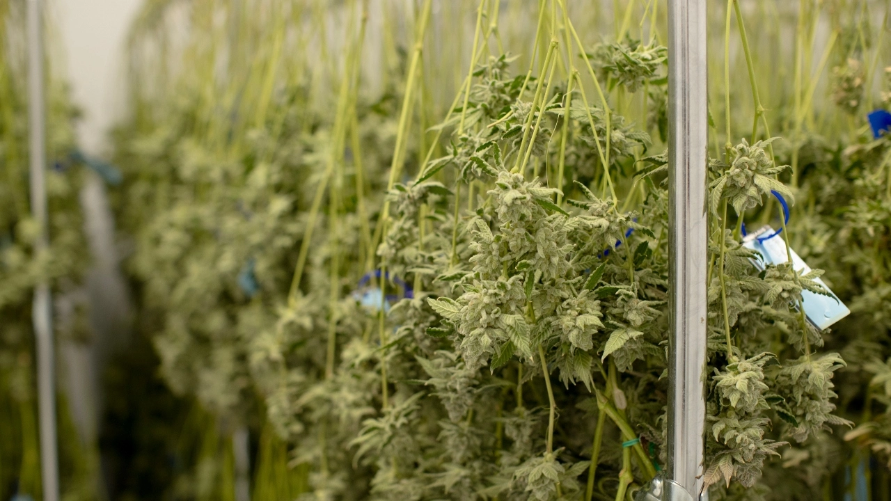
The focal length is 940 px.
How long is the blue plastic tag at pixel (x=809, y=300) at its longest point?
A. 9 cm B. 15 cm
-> A.
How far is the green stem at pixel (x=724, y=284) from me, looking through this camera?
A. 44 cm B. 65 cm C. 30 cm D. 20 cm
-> B.
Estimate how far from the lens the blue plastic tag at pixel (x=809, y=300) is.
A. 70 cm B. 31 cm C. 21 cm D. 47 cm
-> A.
